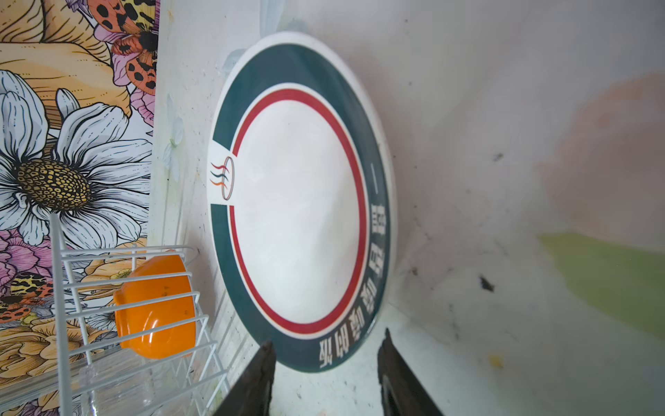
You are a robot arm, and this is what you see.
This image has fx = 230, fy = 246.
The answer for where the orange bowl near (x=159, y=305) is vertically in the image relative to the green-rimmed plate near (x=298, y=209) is down.
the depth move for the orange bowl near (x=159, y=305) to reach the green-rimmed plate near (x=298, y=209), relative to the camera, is closer
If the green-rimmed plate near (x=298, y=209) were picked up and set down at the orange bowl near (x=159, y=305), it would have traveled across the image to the left.
